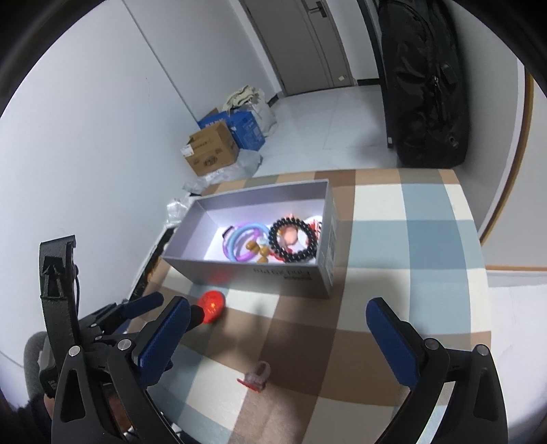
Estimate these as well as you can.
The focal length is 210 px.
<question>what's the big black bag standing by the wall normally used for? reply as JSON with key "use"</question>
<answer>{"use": "carrying and storing belongings"}</answer>
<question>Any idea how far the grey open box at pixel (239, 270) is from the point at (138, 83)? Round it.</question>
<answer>~129 cm.</answer>
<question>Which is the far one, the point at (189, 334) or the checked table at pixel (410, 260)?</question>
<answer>The point at (189, 334).</answer>
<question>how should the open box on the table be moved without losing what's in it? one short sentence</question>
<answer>Keep it level and upright, since it has no lid and the loose items could fall out.</answer>
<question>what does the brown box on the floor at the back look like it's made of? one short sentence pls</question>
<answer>It looks like cardboard.</answer>
